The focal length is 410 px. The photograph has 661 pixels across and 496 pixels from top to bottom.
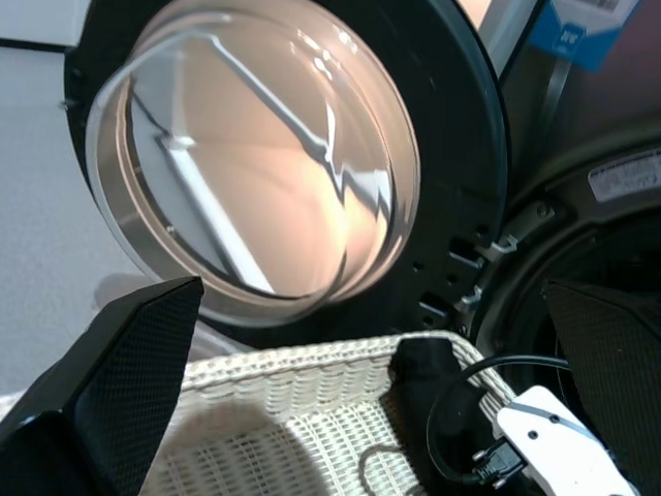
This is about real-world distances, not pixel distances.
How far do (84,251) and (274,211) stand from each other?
569 mm

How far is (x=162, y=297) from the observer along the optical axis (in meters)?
0.090

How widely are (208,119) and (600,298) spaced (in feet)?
0.960

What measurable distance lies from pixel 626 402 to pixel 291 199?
0.854 feet

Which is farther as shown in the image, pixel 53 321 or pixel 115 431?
pixel 53 321

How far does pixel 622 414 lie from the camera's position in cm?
8.3

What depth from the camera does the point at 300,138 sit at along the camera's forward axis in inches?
11.61

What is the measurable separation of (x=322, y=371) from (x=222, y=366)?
0.270 feet

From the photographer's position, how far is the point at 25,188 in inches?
31.12

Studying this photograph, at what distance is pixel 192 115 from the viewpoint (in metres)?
0.312

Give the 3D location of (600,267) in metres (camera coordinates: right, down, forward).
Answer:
(0.204, 0.011, 0.299)

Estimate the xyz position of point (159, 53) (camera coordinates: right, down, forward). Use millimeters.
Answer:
(-122, -144, 290)

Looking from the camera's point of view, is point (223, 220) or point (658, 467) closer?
point (658, 467)

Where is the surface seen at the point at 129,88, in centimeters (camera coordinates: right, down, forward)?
(-14.9, -12.3, 30.0)

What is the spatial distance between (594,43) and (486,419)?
0.289 meters

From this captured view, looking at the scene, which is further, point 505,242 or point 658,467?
point 505,242

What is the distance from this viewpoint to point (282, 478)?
0.885ft

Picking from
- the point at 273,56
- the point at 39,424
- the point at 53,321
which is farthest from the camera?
the point at 53,321

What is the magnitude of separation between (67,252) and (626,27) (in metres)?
0.814

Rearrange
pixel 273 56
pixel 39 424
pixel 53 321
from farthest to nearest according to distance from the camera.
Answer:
1. pixel 53 321
2. pixel 273 56
3. pixel 39 424

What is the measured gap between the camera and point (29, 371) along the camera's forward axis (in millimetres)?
552

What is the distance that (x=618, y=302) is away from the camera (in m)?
0.083

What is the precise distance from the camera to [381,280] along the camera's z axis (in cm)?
37.2
